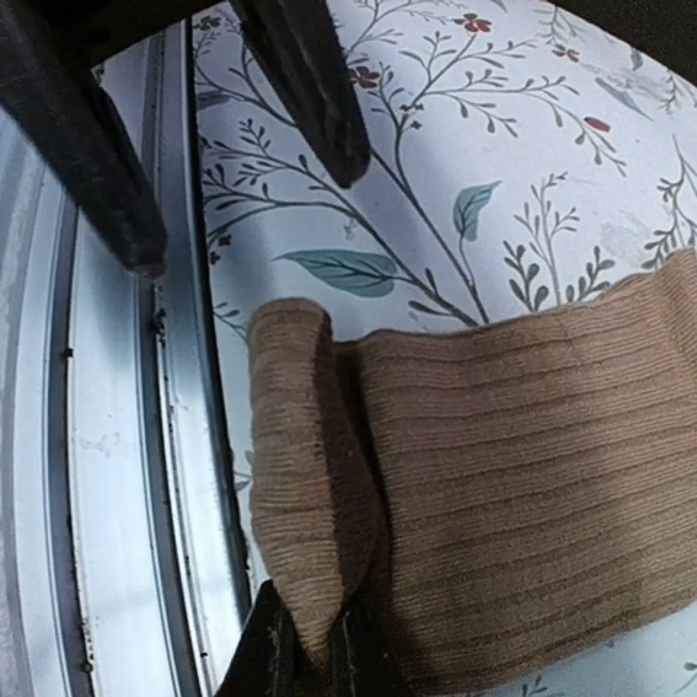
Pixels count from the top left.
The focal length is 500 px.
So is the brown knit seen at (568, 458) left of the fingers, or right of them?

right

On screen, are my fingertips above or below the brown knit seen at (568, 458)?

below

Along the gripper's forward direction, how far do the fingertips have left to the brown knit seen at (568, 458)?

1.6 centimetres

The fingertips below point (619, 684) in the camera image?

no

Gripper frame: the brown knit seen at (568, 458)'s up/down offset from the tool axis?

2.2 centimetres up

